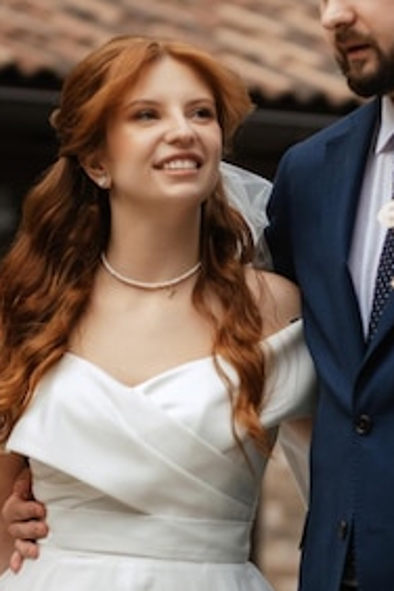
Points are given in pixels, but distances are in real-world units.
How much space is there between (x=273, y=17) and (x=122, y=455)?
7636 millimetres

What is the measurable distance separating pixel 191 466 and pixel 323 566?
27 centimetres

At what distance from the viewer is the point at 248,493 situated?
523 centimetres

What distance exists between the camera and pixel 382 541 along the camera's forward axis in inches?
190

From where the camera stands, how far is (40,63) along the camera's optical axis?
11.1 meters

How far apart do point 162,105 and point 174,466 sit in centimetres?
52

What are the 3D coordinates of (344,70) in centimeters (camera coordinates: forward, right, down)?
(489, 20, -30)

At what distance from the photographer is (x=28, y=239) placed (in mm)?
5455

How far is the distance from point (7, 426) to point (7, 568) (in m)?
0.29

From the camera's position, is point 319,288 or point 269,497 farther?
point 269,497

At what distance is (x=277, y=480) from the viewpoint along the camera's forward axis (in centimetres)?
1179

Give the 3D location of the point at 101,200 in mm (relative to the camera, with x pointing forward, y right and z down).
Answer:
(5471, -143, -143)

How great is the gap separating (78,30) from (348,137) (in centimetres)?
661

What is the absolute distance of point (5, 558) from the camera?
548cm

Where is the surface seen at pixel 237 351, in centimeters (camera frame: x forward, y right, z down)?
(514, 6, 8)

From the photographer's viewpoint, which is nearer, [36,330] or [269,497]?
[36,330]

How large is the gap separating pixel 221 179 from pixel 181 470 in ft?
1.89

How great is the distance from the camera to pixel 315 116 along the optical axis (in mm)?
11787

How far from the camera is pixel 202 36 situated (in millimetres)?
12201

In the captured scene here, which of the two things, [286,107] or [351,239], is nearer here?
[351,239]

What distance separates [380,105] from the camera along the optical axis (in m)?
5.19
